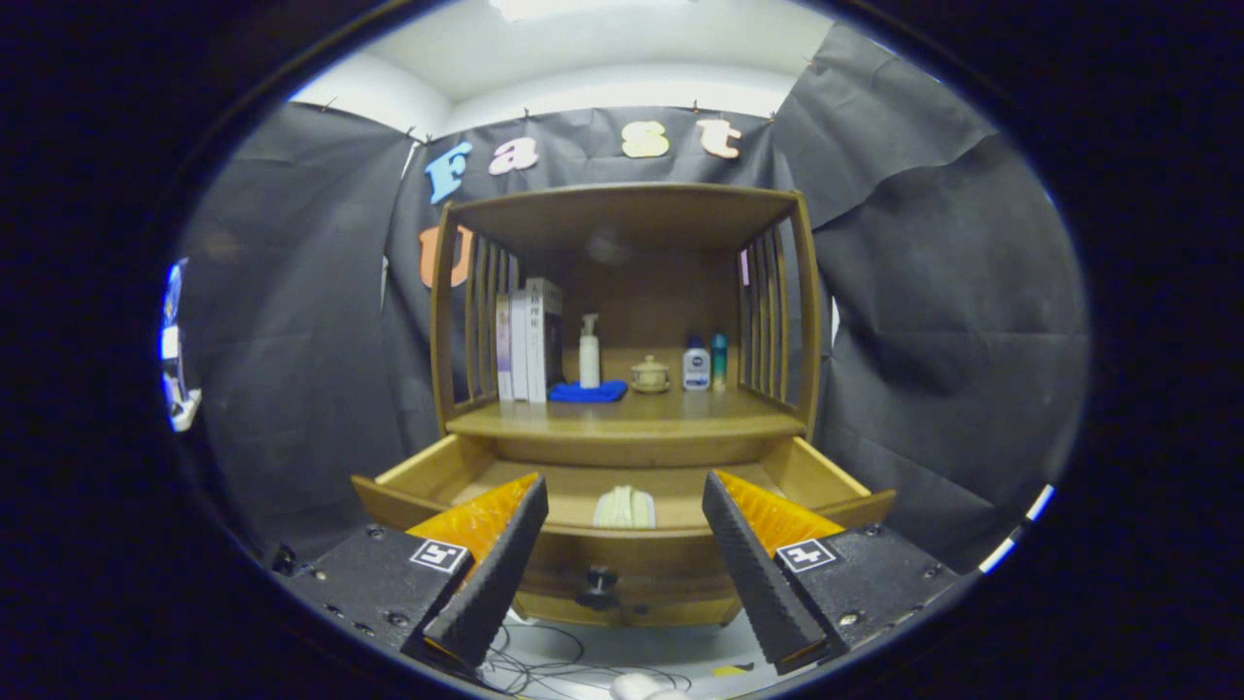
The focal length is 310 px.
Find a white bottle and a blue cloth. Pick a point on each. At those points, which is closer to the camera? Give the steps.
White bottle: pixel (589, 343), depth ≈ 70.9 cm
Blue cloth: pixel (568, 392), depth ≈ 61.7 cm
Compare the depths: 61.7 < 70.9
Closer: blue cloth
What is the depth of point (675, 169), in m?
1.08
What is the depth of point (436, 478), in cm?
33.8
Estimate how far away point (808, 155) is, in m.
0.81
